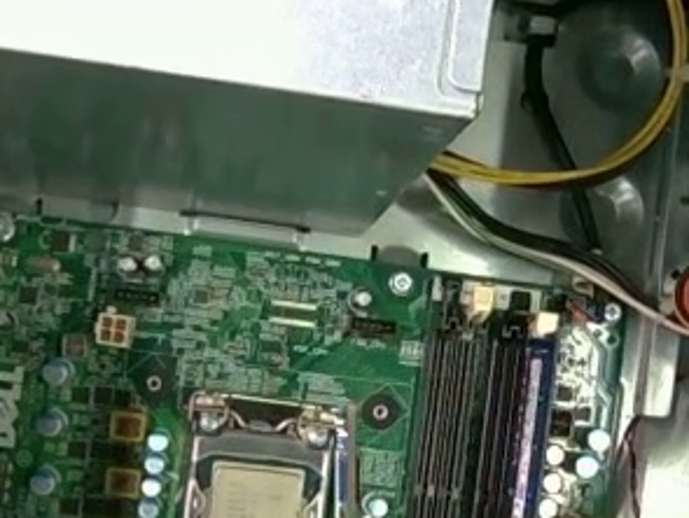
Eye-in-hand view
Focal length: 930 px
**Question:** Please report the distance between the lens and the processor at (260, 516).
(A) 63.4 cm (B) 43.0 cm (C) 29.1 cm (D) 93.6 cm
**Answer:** (C) 29.1 cm

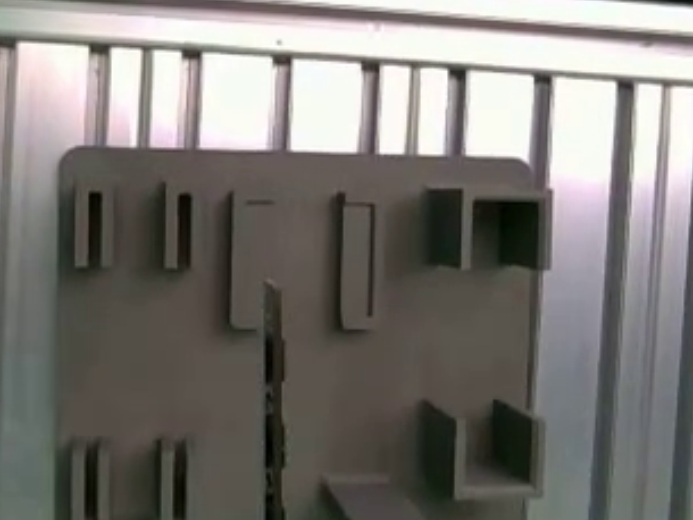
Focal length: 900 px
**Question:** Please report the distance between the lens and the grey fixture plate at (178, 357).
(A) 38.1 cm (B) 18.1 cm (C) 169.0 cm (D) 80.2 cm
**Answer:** (A) 38.1 cm

